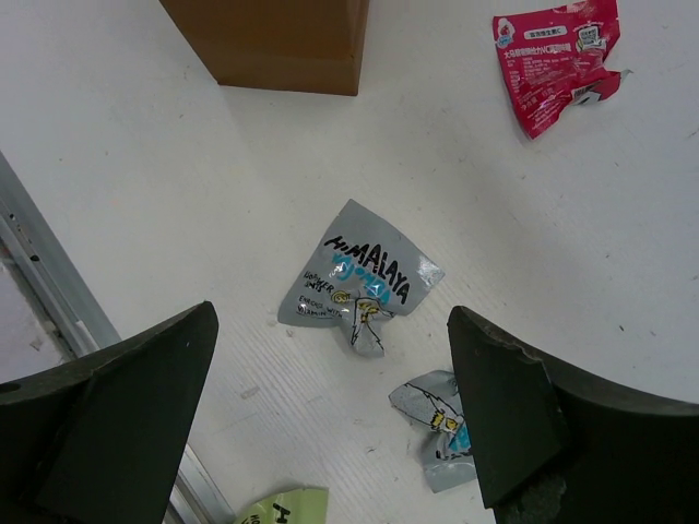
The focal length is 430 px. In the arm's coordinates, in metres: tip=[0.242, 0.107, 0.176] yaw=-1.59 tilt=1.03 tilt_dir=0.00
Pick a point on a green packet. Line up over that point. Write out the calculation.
Green packet: at (299, 507)
Where the gripper would land: (348, 323)
Error right in the image ≈ -0.034 m
Error up in the image ≈ -0.126 m
Image right, in the arm's axes = (cos(yaw), sin(yaw)) = (cos(-1.59), sin(-1.59)) = (-0.019, -1.000)
Image up, in the arm's axes = (-sin(yaw), cos(yaw)) = (1.000, -0.019)
Move = error right · image right + error up · image up = -0.034 · (-0.019, -1.000) + (-0.126) · (1.000, -0.019) = (-0.125, 0.036) m
Goal = tip + move = (0.242, 0.107) + (-0.125, 0.036) = (0.117, 0.143) m
Length of the move = √((-0.125)² + 0.036²) = 0.130 m
Lined up before the move (within 0.02 m)? 0.130 ≥ 0.02, so no
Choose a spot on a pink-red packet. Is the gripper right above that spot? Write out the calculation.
Pink-red packet: at (552, 49)
Where the gripper would land: (348, 323)
Error right in the image ≈ 0.153 m
Error up in the image ≈ 0.206 m
Image right, in the arm's axes = (cos(yaw), sin(yaw)) = (cos(-1.59), sin(-1.59)) = (-0.019, -1.000)
Image up, in the arm's axes = (-sin(yaw), cos(yaw)) = (1.000, -0.019)
Move = error right · image right + error up · image up = 0.153 · (-0.019, -1.000) + 0.206 · (1.000, -0.019) = (0.203, -0.157) m
Goal = tip + move = (0.242, 0.107) + (0.203, -0.157) = (0.445, -0.050) m
Length of the move = √(0.203² + (-0.157)²) = 0.257 m
Lined up (within 0.02 m)? 0.257 ≥ 0.02, so no
